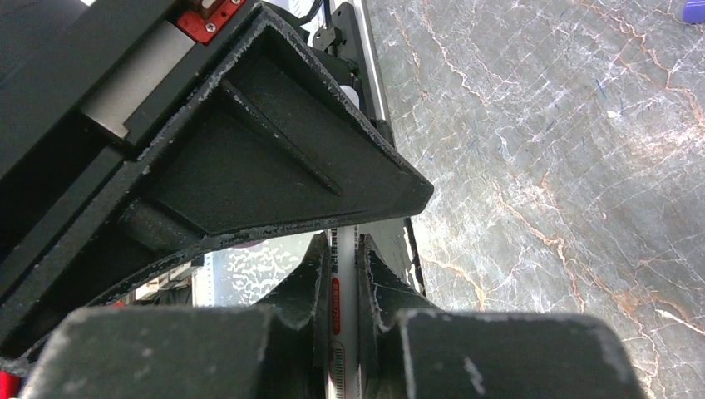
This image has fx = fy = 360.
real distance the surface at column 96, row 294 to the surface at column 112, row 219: 0.020 meters.
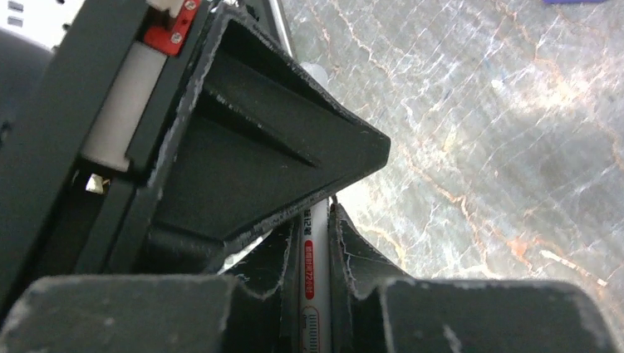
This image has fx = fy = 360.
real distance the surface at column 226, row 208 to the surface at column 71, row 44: 0.050 meters.
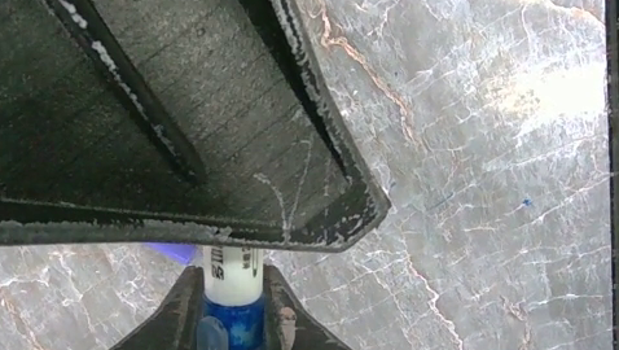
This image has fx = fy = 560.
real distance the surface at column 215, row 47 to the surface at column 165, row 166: 0.019 meters.
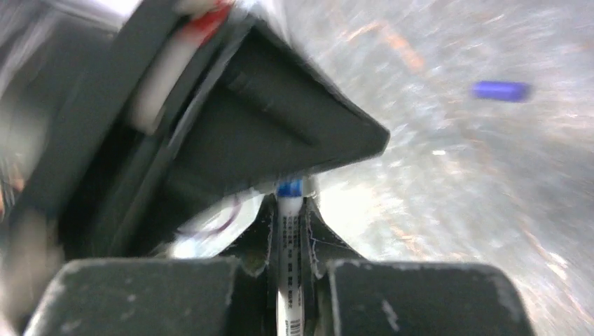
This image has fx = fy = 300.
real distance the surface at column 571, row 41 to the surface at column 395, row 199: 0.162 meters.
